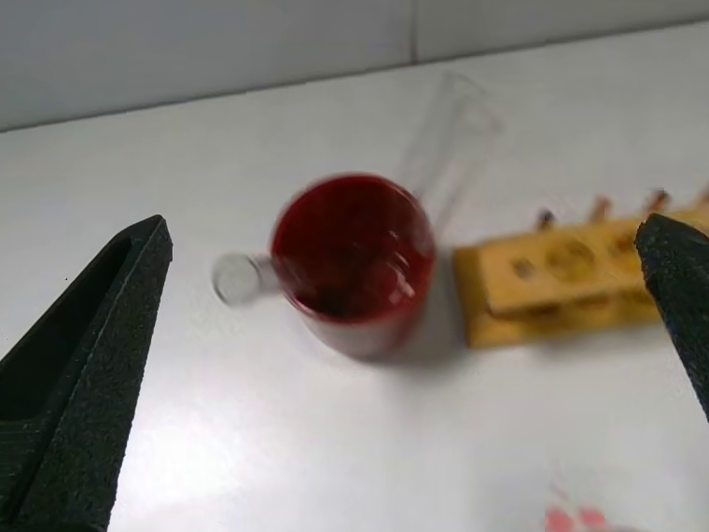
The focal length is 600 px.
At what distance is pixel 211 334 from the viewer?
38.7cm

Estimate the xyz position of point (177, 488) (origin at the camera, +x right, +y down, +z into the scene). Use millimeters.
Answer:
(-104, 130, 355)

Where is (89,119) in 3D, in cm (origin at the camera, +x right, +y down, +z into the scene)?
(-20.6, -11.3, 46.4)

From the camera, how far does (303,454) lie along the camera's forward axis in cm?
35.4

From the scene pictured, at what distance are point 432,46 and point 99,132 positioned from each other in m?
0.259

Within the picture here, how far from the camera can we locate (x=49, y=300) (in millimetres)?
410

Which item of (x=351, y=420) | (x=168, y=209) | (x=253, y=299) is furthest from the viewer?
(x=168, y=209)

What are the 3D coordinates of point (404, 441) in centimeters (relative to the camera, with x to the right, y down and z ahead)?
(2.9, 10.1, 34.9)

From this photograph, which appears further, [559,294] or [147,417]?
[147,417]

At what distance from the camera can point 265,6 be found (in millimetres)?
383

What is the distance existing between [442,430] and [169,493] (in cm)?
16.4

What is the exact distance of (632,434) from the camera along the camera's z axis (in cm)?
33.7

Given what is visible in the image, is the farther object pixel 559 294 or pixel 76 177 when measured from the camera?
pixel 76 177

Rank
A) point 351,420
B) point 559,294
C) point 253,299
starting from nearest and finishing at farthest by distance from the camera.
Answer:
1. point 559,294
2. point 351,420
3. point 253,299

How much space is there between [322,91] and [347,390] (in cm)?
22.4

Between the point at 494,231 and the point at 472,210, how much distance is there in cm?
2.0

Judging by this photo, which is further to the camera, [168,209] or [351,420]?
[168,209]

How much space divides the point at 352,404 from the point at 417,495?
6.3 cm

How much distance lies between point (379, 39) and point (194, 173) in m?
0.162

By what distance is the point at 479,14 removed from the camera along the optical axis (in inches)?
16.04

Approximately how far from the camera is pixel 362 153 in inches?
16.67

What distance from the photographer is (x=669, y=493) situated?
324 mm

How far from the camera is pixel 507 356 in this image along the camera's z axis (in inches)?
14.16
